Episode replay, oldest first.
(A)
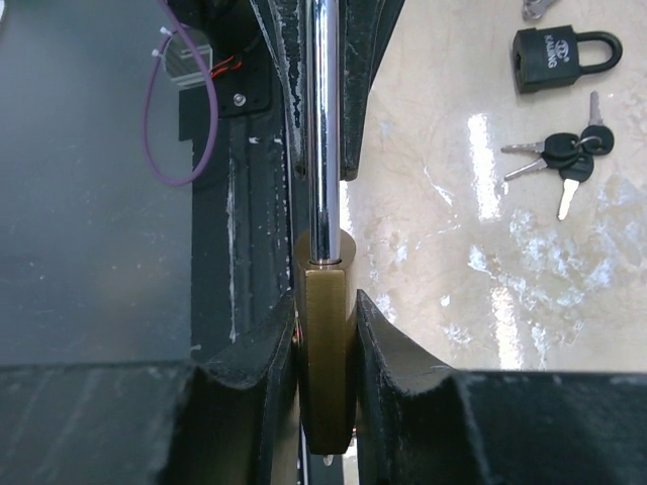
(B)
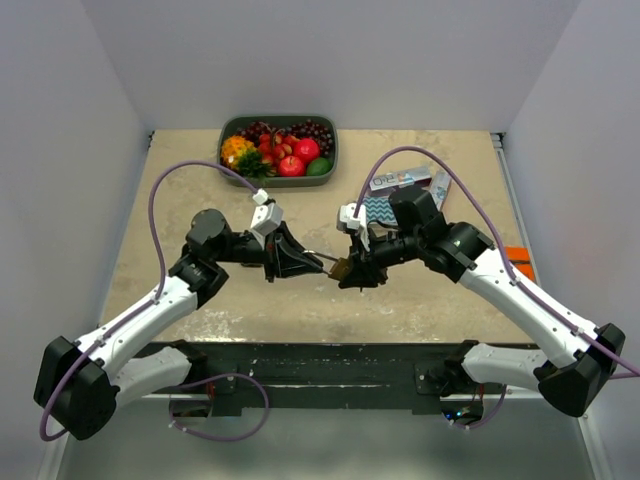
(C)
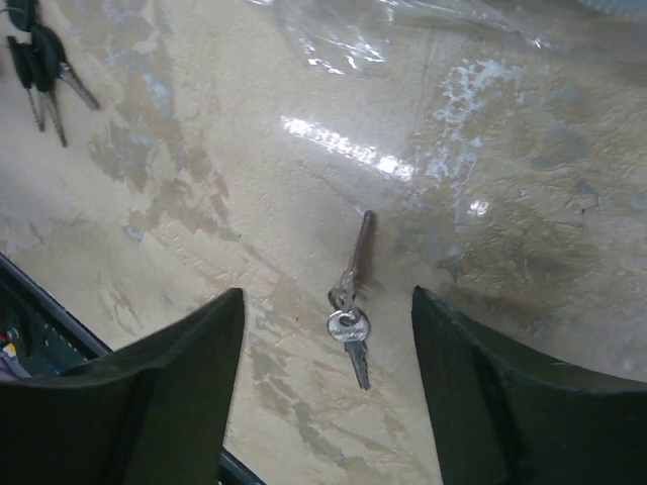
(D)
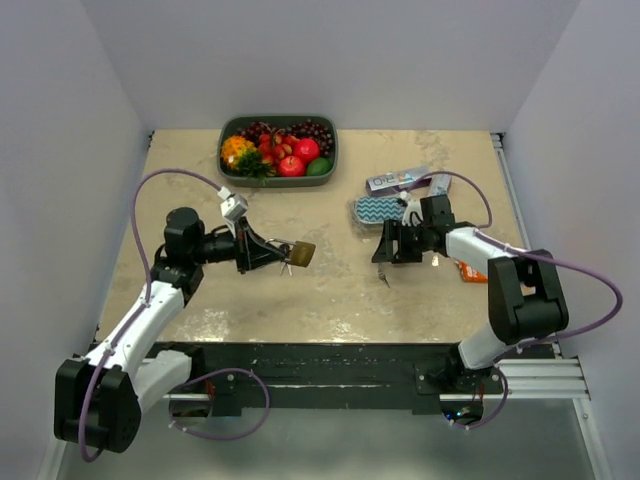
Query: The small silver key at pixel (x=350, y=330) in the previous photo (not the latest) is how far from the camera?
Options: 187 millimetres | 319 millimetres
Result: 187 millimetres
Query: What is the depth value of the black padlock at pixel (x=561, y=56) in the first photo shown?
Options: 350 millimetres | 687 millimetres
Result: 350 millimetres
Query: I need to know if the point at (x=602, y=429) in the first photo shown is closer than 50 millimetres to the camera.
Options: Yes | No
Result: Yes
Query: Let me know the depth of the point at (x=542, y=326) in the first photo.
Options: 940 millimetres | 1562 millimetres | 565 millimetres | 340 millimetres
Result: 340 millimetres
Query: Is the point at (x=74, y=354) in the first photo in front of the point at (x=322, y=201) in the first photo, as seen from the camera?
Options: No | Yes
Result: No
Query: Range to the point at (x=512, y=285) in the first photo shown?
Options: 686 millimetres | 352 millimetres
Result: 352 millimetres
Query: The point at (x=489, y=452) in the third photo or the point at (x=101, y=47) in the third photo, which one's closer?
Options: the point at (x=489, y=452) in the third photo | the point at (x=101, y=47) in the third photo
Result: the point at (x=489, y=452) in the third photo
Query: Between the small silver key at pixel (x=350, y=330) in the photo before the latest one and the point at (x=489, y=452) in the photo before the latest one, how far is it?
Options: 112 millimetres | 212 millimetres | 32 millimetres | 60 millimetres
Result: 112 millimetres
